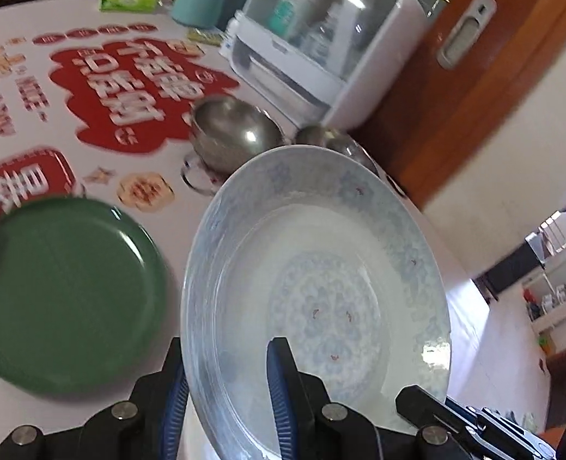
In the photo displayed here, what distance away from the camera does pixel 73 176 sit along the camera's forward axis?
0.985 feet

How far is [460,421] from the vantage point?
0.134 meters

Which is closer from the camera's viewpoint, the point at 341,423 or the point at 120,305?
the point at 341,423

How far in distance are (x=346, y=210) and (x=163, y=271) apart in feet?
0.530

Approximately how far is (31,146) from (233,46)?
39.8cm

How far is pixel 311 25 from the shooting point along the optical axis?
0.474 metres

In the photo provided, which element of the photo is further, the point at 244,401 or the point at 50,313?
the point at 50,313

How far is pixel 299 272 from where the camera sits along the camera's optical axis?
7.00 inches

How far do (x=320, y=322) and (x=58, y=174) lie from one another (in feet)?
0.989

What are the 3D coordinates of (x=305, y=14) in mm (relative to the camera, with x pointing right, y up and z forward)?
(52, 357, 475)

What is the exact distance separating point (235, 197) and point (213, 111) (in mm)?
278

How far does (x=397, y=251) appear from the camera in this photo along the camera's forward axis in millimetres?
213

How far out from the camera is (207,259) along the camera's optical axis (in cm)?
13.5

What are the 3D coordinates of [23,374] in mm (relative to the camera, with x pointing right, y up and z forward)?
(-184, -102, 170)

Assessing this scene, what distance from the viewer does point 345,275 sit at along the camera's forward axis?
0.196 metres

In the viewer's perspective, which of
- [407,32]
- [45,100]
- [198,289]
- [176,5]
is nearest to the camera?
[198,289]

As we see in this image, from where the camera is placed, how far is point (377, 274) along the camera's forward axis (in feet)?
0.687

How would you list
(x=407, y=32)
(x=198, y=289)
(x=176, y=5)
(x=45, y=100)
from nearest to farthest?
(x=198, y=289) < (x=45, y=100) < (x=407, y=32) < (x=176, y=5)

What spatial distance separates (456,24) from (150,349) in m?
0.613

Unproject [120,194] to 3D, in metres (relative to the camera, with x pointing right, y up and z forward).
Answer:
(-0.164, 0.039, 0.313)

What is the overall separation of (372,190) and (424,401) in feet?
0.420

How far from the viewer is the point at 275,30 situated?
1.692 ft

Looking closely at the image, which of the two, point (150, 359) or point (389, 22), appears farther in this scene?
point (389, 22)
